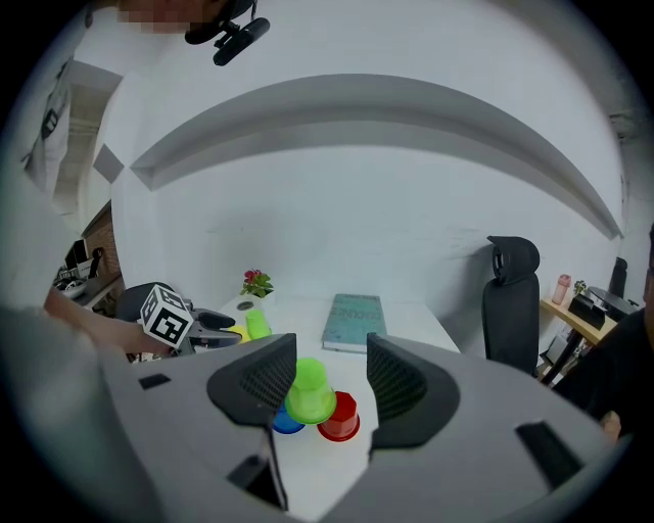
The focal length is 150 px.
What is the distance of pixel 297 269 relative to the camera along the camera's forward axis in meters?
0.59

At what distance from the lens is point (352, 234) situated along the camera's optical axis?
0.53 meters

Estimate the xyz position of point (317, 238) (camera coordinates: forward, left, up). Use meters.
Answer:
(0.547, 0.048, 0.076)

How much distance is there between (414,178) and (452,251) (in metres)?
0.31

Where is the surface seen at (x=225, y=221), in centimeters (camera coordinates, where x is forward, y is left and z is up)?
(56.9, 44.3, 16.3)

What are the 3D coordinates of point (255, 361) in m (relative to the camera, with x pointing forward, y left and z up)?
(0.067, 0.038, -0.052)

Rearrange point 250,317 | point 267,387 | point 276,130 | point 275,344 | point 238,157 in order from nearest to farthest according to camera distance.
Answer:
point 267,387, point 275,344, point 250,317, point 276,130, point 238,157

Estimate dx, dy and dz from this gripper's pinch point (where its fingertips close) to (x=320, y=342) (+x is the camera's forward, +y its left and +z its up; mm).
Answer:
(287, 22, -174)

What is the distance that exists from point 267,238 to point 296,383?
0.52 m

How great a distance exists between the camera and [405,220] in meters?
0.49

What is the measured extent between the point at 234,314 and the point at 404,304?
63.7 cm

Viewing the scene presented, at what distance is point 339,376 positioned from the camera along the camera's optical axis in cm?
29.3

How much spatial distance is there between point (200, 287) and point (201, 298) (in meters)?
0.07

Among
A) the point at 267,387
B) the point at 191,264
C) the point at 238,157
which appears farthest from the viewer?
the point at 191,264

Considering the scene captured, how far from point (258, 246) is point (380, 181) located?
0.51 metres

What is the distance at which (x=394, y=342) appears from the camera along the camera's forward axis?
0.288 ft

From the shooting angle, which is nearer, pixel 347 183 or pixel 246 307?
pixel 347 183

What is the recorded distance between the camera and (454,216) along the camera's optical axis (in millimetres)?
464

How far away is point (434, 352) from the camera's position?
66mm

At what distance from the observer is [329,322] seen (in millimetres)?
432

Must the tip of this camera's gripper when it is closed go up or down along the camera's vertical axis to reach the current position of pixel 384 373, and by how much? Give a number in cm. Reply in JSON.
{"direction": "down", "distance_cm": 1.8}

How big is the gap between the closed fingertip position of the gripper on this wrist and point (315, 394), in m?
0.11

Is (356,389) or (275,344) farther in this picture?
(356,389)

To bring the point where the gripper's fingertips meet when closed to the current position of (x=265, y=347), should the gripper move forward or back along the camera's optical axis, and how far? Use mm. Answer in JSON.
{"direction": "back", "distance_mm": 23}

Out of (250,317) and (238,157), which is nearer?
(250,317)

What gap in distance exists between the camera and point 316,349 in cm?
36.9

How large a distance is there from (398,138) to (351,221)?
0.33m
